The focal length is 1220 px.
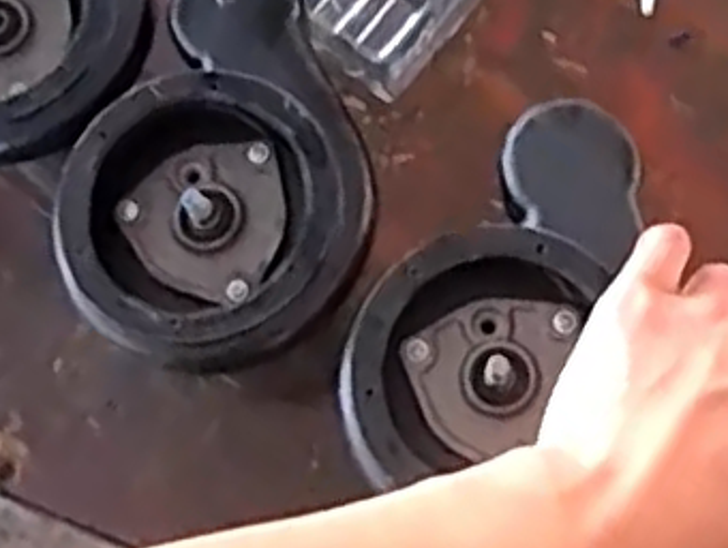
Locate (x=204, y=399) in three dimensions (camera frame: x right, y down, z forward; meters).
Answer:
(-0.081, 0.063, 0.630)

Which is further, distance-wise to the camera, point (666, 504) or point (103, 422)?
point (103, 422)

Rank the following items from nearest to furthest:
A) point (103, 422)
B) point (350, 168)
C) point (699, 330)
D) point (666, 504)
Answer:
point (666, 504) → point (699, 330) → point (350, 168) → point (103, 422)

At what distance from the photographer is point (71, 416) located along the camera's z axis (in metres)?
0.638

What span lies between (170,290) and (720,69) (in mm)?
354

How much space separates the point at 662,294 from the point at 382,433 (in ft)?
0.386

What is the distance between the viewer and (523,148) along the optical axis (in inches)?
18.41

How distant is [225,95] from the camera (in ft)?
1.578

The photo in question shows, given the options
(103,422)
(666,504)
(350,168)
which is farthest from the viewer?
(103,422)

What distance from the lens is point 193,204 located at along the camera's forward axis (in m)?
0.476

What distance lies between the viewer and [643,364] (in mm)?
370

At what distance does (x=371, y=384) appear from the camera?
0.451 m

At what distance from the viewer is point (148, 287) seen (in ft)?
1.584

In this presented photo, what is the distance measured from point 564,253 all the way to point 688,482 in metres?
0.134

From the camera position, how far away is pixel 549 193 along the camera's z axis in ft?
1.521

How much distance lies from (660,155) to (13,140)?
1.128ft

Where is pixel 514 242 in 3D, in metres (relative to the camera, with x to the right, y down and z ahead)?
(0.057, -0.012, 0.456)

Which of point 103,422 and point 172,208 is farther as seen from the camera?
point 103,422

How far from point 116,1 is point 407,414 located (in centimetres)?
21.1

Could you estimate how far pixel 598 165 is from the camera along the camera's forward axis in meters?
0.462

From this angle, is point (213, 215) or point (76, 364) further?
point (76, 364)

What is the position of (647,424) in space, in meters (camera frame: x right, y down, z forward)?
(0.083, 0.044, 0.355)

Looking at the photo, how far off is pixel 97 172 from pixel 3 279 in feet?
0.794
